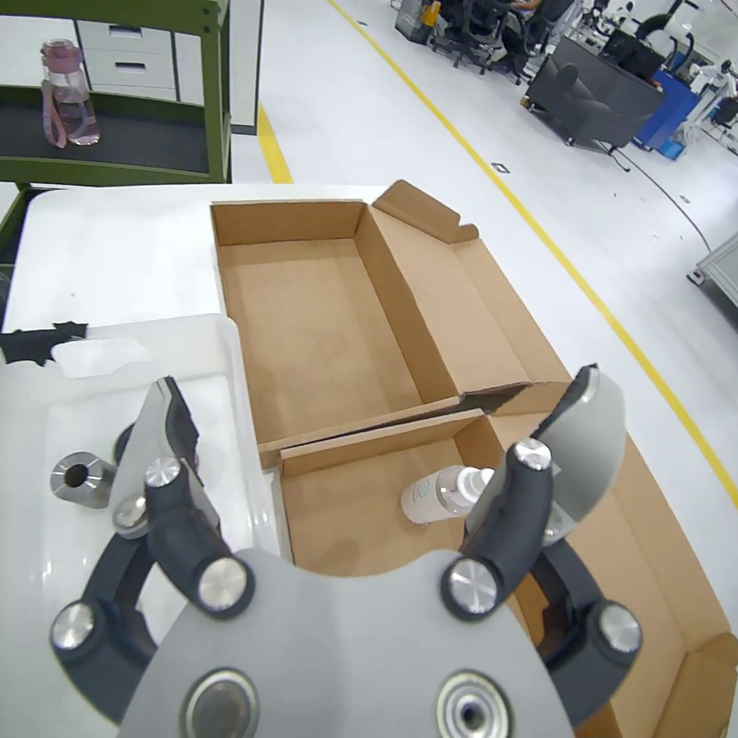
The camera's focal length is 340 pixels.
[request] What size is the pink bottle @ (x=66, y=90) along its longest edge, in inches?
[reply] 8.7 inches
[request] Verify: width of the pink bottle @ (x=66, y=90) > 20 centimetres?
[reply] no
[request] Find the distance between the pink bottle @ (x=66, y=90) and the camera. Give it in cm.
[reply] 70.3 centimetres
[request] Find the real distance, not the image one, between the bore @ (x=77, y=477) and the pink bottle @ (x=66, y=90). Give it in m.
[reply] 0.951 metres
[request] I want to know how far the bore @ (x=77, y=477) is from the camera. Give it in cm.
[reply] 26.1 centimetres
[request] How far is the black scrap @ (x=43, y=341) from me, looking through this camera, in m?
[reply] 0.256 metres
